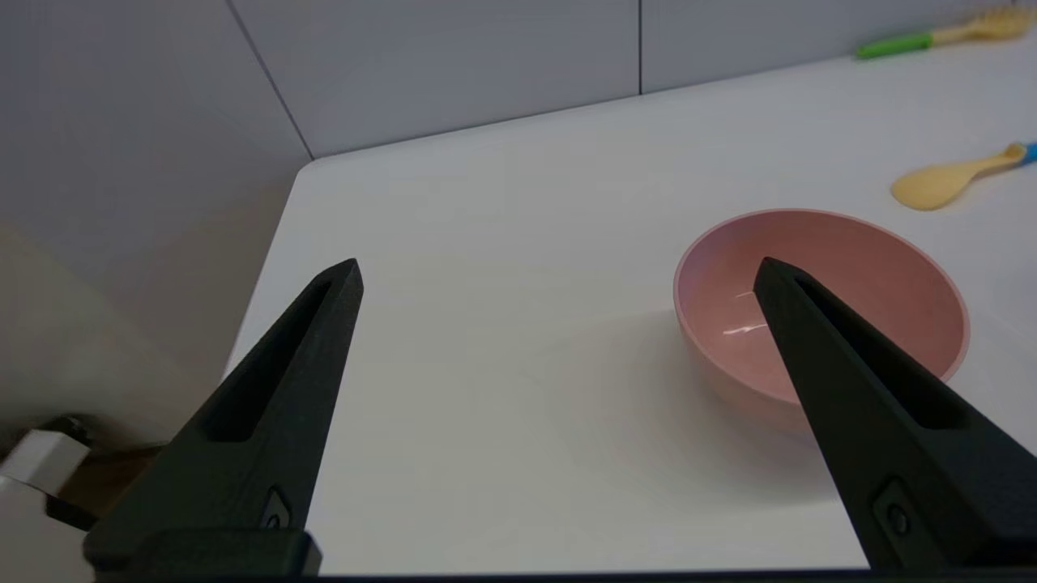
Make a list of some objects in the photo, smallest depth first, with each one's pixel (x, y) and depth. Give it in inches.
- pink bowl: [886, 279], 12.6 in
- yellow spoon: [929, 188], 16.8 in

